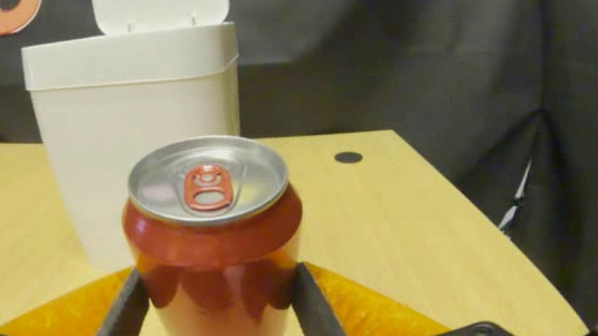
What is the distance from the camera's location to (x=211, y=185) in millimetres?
112

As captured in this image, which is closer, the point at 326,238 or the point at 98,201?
the point at 98,201

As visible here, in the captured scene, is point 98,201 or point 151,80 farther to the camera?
point 98,201

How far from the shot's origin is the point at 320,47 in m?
0.71

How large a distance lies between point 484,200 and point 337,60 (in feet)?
1.94

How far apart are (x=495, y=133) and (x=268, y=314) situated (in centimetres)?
85.3

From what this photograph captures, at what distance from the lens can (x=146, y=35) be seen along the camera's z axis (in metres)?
0.25

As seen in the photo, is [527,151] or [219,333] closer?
[219,333]

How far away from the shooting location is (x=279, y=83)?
74.7cm

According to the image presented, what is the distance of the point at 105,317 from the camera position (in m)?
0.10

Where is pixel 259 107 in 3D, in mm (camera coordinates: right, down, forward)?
(-85, -150, 774)

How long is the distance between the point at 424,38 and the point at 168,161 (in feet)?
2.43

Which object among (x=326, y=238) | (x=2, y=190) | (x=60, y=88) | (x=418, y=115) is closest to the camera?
(x=60, y=88)

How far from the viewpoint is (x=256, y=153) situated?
127 mm

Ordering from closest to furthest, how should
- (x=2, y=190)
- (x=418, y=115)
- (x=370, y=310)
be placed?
(x=370, y=310) < (x=2, y=190) < (x=418, y=115)

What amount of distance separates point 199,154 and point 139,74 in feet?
0.60

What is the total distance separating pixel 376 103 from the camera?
78.3cm

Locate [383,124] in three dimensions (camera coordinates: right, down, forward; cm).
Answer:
(19.8, -10.7, 80.7)

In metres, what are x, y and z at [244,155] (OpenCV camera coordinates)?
(-0.019, -0.005, 0.127)

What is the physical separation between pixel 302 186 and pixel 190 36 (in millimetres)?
379

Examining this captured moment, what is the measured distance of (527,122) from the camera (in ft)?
2.59

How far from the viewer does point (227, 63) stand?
0.29m

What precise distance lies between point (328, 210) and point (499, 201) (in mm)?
655
